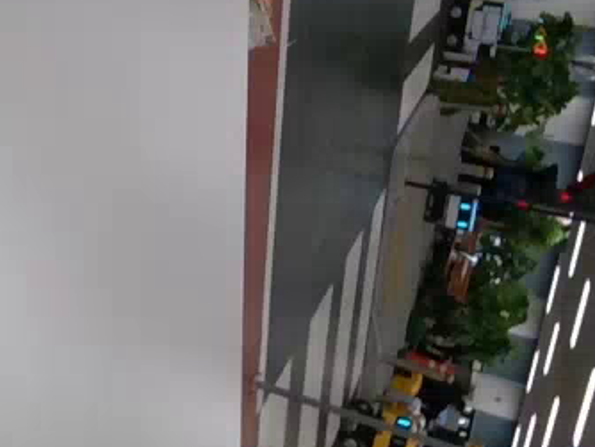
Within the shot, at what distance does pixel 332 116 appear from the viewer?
14.559ft

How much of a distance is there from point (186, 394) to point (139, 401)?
0.092 metres

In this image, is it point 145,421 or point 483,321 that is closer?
point 145,421

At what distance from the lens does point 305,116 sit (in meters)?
3.879

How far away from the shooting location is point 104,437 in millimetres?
479

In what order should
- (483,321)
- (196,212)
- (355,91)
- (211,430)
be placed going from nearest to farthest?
(196,212)
(211,430)
(355,91)
(483,321)

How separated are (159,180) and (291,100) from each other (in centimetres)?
319.8

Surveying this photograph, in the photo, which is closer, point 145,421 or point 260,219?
point 145,421

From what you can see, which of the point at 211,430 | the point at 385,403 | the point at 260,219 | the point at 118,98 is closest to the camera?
the point at 118,98

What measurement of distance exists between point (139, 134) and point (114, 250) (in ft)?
0.241

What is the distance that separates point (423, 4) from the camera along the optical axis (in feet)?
22.733

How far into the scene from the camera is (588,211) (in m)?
7.002

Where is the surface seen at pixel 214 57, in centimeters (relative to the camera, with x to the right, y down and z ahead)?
(-6.0, -12.1, 50.0)

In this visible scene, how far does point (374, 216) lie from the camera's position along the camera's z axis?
21.924 feet

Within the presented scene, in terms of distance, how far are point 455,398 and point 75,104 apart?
10.552m

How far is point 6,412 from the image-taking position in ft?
1.192

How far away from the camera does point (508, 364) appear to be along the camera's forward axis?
11.078 metres

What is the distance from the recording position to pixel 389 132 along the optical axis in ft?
21.420

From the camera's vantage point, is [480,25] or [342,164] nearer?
[342,164]

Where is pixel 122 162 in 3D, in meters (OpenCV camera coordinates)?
(-0.105, -0.036, 0.413)

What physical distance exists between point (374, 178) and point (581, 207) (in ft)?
7.313

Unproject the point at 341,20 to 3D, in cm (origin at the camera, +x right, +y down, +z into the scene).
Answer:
(26.6, -123.7, 419.5)

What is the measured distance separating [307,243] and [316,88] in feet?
3.400
